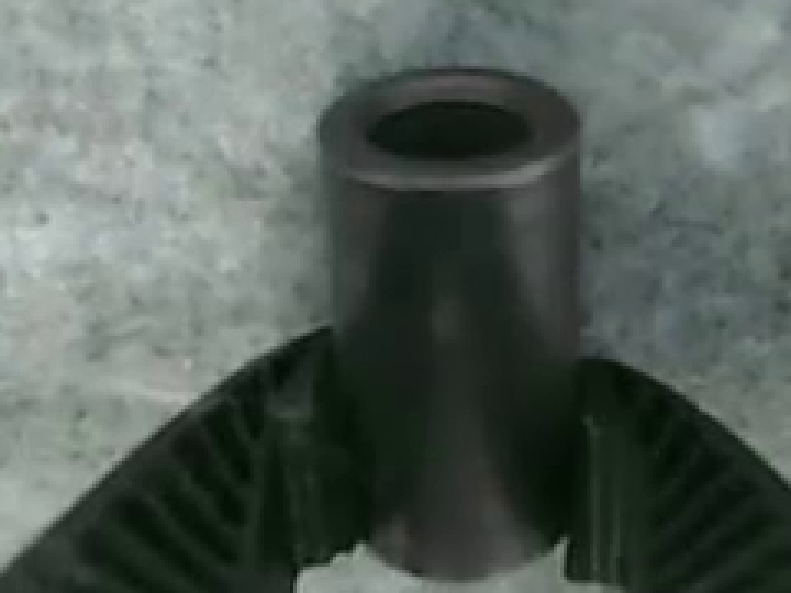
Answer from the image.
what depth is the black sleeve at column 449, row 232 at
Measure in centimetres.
10.2 cm
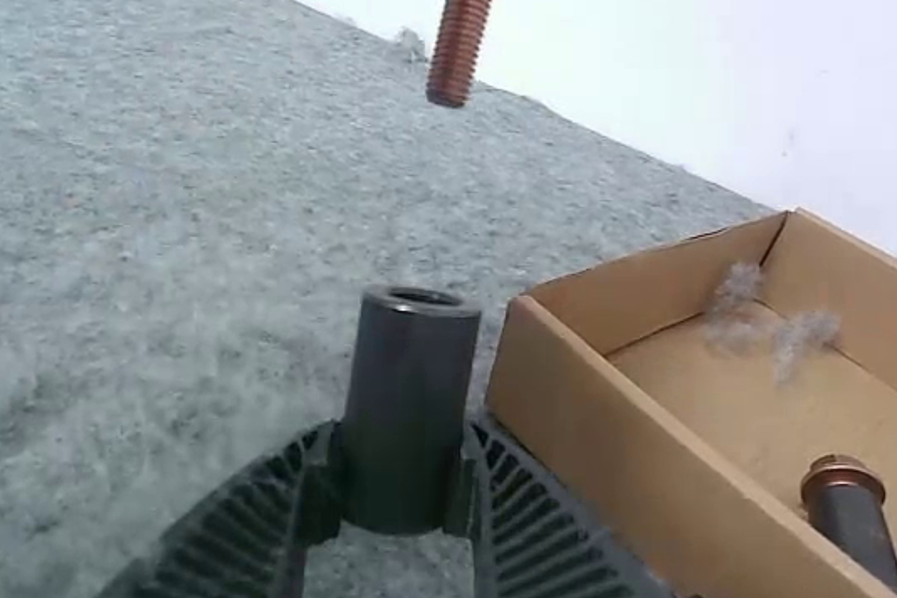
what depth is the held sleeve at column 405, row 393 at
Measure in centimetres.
11.7 cm
